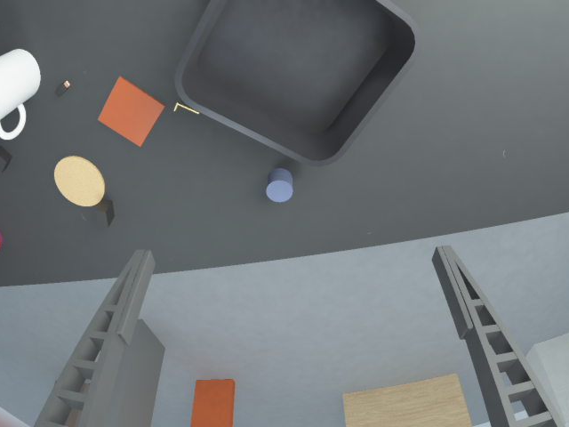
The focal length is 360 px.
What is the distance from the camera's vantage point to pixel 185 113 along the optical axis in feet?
1.512

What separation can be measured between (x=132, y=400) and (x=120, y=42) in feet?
5.515

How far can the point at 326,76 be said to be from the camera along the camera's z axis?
42.8cm

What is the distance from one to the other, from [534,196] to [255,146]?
1.650 feet

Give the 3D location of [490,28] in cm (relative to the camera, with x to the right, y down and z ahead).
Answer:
(26.8, -24.6, 37.4)

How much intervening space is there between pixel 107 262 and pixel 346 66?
55.6 centimetres

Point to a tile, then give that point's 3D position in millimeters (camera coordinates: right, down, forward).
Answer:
(131, 111), at (-213, -140, 453)

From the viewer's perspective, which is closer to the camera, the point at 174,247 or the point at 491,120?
the point at 491,120

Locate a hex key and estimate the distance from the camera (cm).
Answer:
(185, 108), 45.4 cm

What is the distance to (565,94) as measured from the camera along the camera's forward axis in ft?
1.378

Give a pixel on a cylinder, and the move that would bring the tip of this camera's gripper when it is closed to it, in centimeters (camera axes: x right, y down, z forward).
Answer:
[279,185], offset (-1.0, -5.4, 36.9)

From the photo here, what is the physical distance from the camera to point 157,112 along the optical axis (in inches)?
17.92

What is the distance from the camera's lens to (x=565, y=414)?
1.648 metres

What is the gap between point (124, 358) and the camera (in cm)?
160.3

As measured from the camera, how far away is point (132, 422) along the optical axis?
1.445 m

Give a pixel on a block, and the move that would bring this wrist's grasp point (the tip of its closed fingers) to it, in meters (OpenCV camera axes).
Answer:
(105, 213), offset (-0.290, -0.016, 0.400)

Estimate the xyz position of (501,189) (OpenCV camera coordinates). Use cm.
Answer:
(37.2, -4.1, 53.7)

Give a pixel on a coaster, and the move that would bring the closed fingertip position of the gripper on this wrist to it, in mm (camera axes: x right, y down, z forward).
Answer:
(79, 181), offset (-338, -68, 393)

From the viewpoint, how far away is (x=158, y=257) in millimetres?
631

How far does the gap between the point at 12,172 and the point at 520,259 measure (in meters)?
1.998

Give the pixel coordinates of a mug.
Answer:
(8, 87)
